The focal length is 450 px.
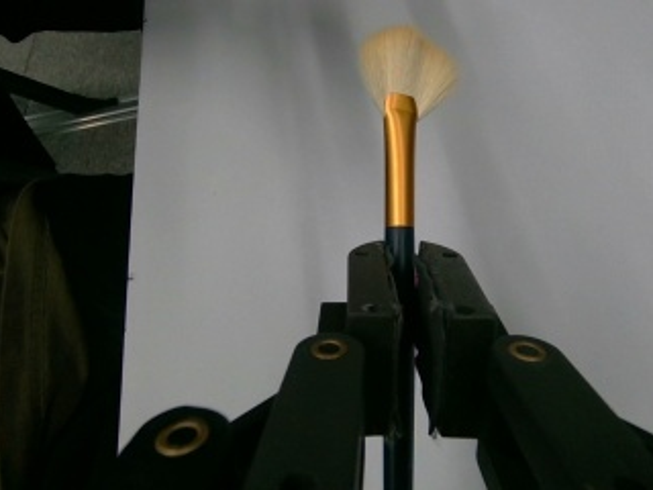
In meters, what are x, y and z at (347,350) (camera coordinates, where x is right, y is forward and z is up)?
(0.003, 0.070, -0.017)

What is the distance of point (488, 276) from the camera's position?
0.19 metres

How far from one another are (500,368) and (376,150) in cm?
18.0

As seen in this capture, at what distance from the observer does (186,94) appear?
0.906 ft

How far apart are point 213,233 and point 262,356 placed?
69 millimetres

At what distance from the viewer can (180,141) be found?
0.846ft

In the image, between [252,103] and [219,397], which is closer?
[219,397]

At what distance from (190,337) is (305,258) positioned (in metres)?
0.06

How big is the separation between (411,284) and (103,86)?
52.17 inches

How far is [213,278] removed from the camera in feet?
0.69

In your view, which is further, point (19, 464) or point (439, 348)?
point (19, 464)

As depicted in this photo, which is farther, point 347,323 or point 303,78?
point 303,78

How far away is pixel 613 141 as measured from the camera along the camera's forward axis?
8.16 inches

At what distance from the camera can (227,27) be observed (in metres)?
0.30

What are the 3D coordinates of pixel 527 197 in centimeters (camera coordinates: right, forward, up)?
(9.4, 20.1, 2.2)

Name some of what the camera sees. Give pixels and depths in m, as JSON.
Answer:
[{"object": "fan brush", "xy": [398, 133], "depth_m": 0.090}]

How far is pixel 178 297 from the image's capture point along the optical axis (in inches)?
8.24

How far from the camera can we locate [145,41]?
30.7 cm
